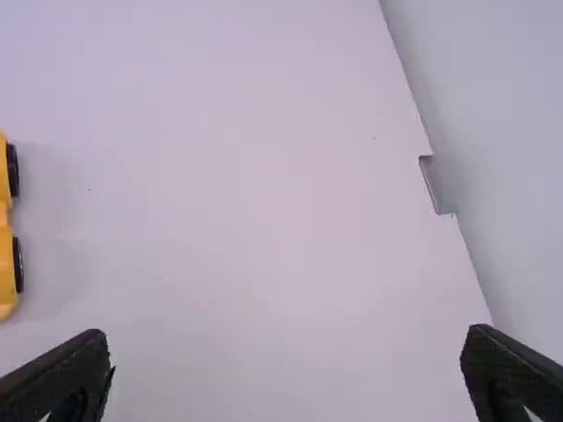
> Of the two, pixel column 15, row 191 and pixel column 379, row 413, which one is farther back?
pixel column 379, row 413
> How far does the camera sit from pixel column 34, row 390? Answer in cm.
6.8 centimeters
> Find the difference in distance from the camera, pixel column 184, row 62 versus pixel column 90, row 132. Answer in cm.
4.9 centimeters
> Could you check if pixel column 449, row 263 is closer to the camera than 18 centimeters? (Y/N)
N
